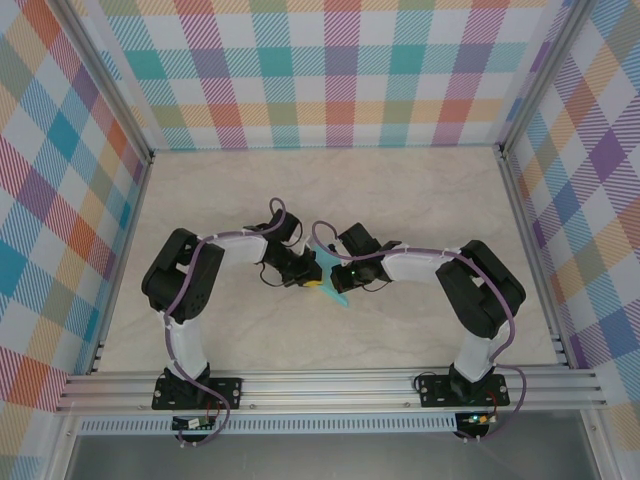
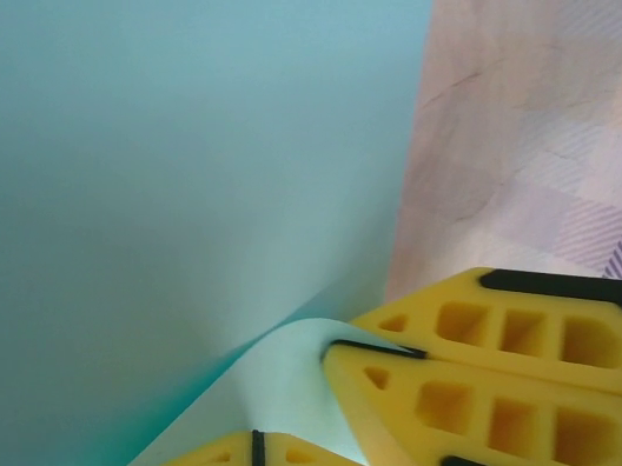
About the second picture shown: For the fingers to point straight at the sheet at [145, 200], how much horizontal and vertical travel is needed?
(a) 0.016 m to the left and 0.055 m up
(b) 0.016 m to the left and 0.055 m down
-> (a) 0.016 m to the left and 0.055 m up
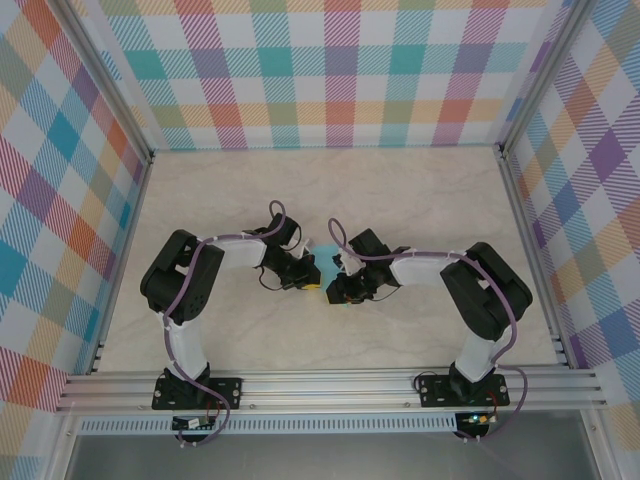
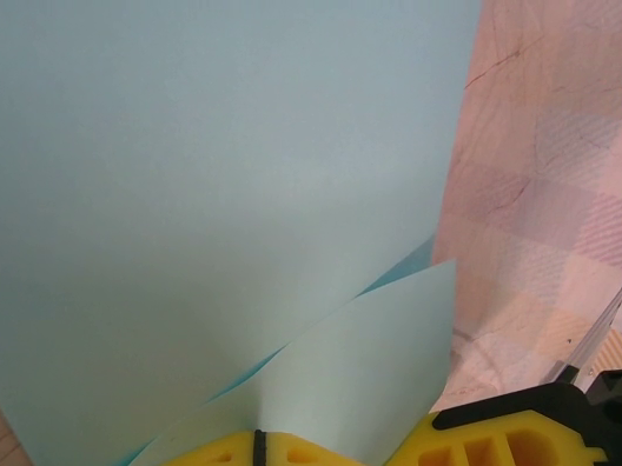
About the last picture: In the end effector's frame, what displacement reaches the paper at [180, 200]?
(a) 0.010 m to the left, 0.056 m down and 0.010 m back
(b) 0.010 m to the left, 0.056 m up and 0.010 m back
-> (b) 0.010 m to the left, 0.056 m up and 0.010 m back
